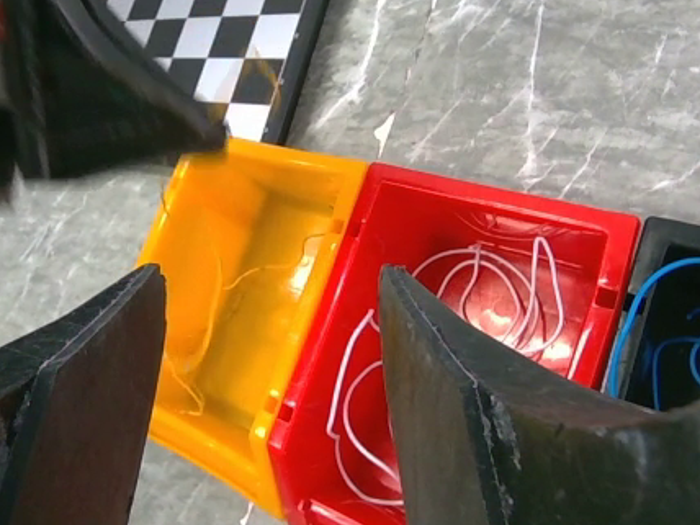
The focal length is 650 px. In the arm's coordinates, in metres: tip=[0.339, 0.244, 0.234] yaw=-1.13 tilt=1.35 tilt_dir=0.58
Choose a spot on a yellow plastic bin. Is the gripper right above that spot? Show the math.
Yellow plastic bin: at (251, 221)
Where the gripper would land: (509, 400)
Error right in the picture ≈ -0.147 m
Error up in the picture ≈ 0.121 m
Picture right, in the arm's axes = (cos(yaw), sin(yaw)) = (cos(-1.13), sin(-1.13)) = (0.427, -0.904)
Picture up, in the arm's axes = (-sin(yaw), cos(yaw)) = (0.904, 0.427)
Move = error right × picture right + error up × picture up = -0.147 × (0.427, -0.904) + 0.121 × (0.904, 0.427) = (0.047, 0.185) m
New position = tip + move = (0.339, 0.244) + (0.047, 0.185) = (0.386, 0.429) m
Length of the move = √(0.047² + 0.185²) = 0.191 m
Lined up (within 0.02 m)? 0.191 ≥ 0.02, so no
